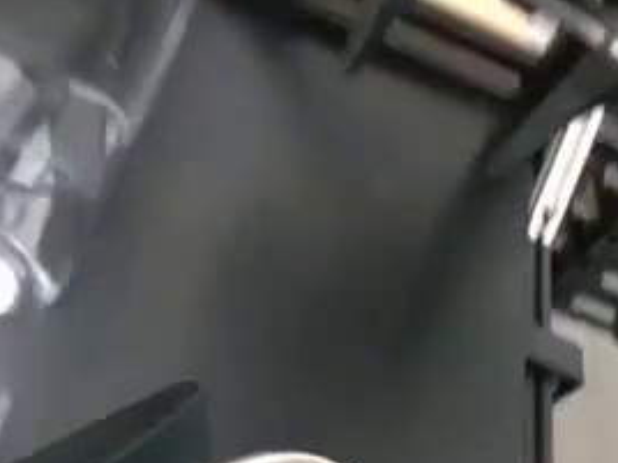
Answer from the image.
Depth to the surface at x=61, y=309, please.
approximately 35 centimeters
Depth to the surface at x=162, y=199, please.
approximately 40 centimeters
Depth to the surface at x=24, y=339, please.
approximately 33 centimeters
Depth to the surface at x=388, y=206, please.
approximately 46 centimeters
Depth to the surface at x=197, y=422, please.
approximately 10 centimeters
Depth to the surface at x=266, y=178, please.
approximately 43 centimeters
